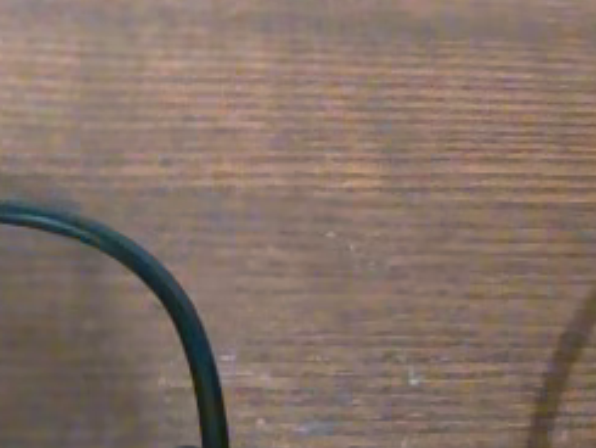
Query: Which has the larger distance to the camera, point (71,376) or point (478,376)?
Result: point (478,376)
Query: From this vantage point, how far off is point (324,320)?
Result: 144 millimetres
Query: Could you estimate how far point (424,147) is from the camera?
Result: 171 millimetres
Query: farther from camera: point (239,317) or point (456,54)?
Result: point (456,54)
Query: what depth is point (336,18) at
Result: 181 millimetres
